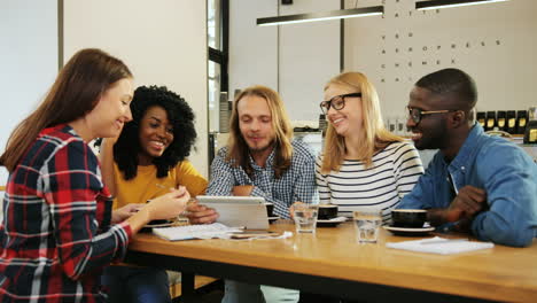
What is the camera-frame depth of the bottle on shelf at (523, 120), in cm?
484.0
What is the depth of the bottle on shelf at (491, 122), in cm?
512.5
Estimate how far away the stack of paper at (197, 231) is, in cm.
140.2
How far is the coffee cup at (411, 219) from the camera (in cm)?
136.2
